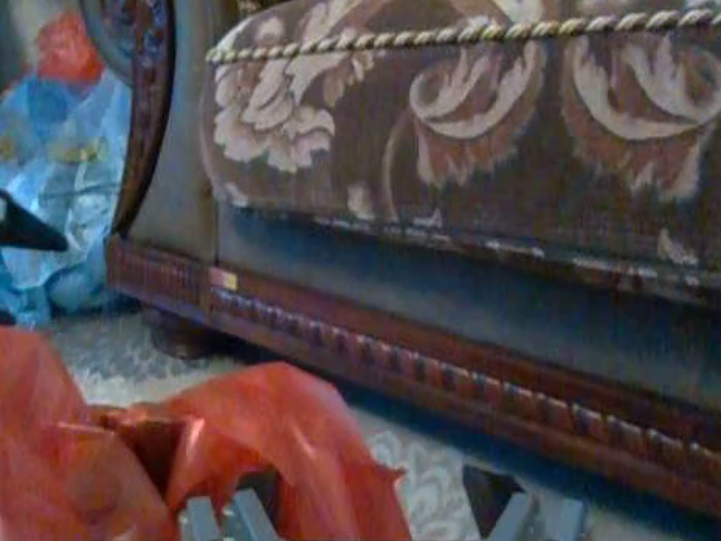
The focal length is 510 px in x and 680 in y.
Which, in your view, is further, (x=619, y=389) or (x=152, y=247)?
(x=152, y=247)

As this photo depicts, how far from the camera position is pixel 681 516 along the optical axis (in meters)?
0.650

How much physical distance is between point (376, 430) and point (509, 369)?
0.746 ft

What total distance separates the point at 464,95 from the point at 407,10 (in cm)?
11.0

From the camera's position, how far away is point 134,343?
0.969m

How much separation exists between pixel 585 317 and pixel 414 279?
0.683 ft

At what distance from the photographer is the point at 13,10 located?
197.9 cm

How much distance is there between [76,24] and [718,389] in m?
1.438

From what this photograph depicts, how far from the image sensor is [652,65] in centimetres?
45.9

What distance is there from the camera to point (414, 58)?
1.834ft

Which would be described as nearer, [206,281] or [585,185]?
[585,185]

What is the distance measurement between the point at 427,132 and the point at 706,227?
0.262m

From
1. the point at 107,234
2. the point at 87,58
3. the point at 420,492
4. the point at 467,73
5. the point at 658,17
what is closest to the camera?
the point at 658,17

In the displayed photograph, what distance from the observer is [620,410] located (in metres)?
0.573

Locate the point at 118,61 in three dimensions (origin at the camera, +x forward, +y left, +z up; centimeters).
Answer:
(83.9, 40.3, 26.0)

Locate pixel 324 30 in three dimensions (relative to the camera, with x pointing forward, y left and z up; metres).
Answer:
(0.614, 0.043, 0.213)

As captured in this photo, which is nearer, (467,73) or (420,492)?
(467,73)

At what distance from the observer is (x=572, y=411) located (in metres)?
0.594

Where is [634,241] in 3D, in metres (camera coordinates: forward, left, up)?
(0.463, -0.246, 0.019)

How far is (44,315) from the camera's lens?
38.19 inches

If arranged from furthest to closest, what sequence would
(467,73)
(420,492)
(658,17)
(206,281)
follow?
1. (206,281)
2. (420,492)
3. (467,73)
4. (658,17)

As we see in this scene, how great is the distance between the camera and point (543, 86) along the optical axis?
1.635 feet

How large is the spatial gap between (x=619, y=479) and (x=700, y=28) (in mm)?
355
